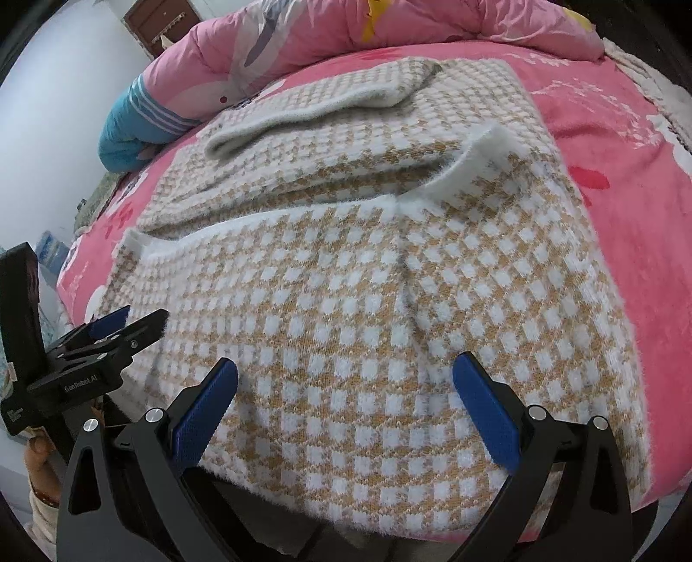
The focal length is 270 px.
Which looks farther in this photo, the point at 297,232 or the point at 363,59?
the point at 363,59

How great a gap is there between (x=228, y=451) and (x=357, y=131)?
0.21 metres

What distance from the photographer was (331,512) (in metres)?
0.08

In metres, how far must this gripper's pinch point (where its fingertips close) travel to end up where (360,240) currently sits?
0.06

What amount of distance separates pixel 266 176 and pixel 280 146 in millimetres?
43

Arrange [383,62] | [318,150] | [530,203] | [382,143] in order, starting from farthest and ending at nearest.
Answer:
[383,62] > [318,150] > [382,143] > [530,203]

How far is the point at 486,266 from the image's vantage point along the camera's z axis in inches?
4.20

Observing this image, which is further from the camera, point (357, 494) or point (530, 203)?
point (530, 203)

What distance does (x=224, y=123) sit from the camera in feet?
0.85

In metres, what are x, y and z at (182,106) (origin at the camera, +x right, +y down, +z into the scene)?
(-0.427, -0.470, 0.482)

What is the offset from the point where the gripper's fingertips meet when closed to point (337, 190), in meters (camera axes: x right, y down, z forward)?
(-0.005, -0.090, 0.015)

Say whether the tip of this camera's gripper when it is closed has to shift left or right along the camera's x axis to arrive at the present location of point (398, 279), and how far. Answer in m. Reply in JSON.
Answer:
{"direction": "right", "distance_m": 0.022}

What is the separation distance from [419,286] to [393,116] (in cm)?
13.3

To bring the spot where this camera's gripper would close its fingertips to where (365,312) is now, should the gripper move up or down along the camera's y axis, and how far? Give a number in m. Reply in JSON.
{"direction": "up", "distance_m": 0.025}

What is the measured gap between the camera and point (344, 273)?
0.12 metres

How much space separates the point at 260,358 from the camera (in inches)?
4.59

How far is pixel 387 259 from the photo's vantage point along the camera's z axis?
12.3 centimetres

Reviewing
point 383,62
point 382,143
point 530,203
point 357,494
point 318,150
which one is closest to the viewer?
point 357,494

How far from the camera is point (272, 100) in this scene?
234 mm

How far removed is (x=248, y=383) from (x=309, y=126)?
0.614ft

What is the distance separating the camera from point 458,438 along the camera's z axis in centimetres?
8.2

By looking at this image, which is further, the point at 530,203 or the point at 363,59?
the point at 363,59

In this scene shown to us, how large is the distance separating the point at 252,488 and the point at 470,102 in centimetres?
26.3

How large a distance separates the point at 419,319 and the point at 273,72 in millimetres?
678

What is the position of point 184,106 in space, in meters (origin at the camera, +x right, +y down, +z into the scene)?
(-0.422, -0.470, 0.485)

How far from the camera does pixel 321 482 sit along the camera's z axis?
85 mm

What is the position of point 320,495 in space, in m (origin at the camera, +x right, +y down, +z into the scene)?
(-0.010, 0.085, 0.083)
